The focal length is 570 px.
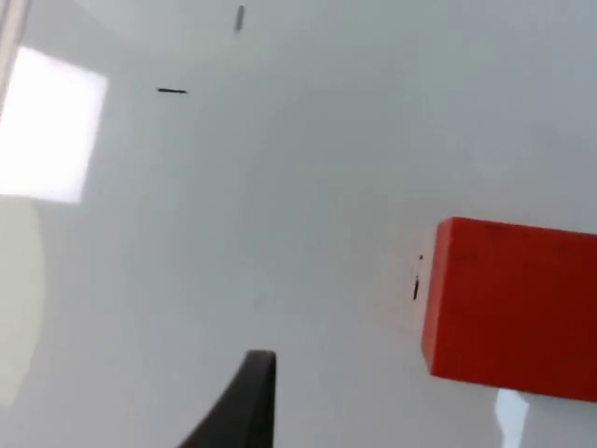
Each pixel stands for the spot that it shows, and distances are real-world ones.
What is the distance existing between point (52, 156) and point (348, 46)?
0.469 ft

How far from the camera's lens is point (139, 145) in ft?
0.843

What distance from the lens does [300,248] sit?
24.0 centimetres

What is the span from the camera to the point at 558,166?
8.83 inches

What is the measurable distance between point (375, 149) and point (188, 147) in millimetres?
82

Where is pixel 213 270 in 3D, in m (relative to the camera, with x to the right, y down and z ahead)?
(-0.037, 0.013, 0.246)

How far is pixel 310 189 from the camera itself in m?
0.241

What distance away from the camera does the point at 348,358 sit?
0.233m

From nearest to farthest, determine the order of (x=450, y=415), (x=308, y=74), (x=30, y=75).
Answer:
(x=450, y=415)
(x=308, y=74)
(x=30, y=75)

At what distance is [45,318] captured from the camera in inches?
10.18

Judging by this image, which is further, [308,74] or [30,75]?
[30,75]

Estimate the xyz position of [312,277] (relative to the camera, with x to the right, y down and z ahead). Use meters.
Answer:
(0.006, 0.016, 0.238)

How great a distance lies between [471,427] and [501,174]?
100 millimetres

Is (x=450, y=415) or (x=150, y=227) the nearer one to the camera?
(x=450, y=415)

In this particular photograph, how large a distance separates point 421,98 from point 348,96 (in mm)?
30

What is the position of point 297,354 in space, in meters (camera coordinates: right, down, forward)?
(0.000, 0.047, 0.237)

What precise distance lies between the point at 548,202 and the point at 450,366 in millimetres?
87

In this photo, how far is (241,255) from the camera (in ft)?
0.801

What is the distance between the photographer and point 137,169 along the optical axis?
0.840 ft

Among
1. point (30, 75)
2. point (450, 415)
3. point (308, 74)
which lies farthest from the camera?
point (30, 75)

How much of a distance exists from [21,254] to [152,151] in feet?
0.253

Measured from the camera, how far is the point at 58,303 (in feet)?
0.846

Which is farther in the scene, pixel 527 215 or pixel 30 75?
pixel 30 75
